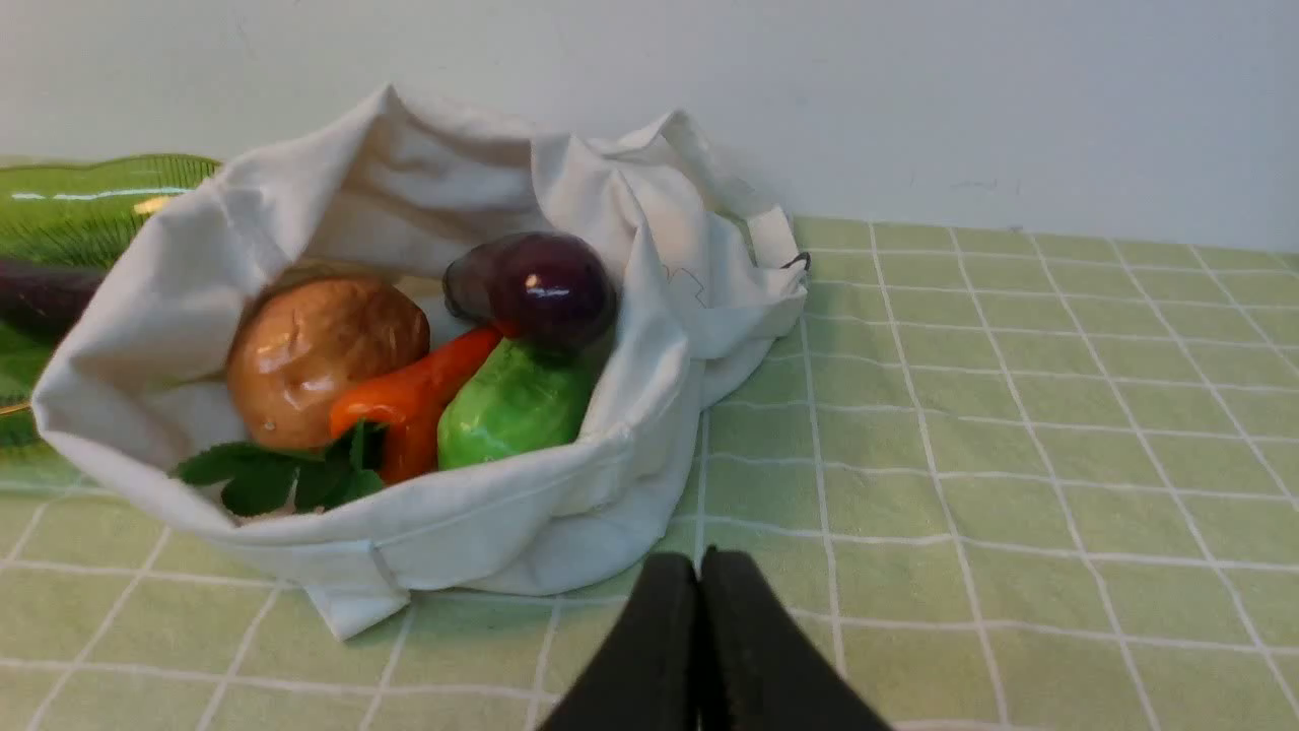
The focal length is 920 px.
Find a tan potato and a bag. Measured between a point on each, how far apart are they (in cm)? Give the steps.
Tan potato: pixel (336, 331), depth ≈ 33.6 cm
Bag: pixel (421, 179), depth ≈ 35.6 cm
Gap in the image plane ≈ 6.5 cm
Depth gap = 35.6 - 33.6 = 2.0 cm
Total distance = √(gap in the image plane² + depth gap²) = √(6.5² + 2.0²) = 6.8 cm
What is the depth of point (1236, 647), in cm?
31.0
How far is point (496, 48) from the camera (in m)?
0.530
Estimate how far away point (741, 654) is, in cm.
8.8
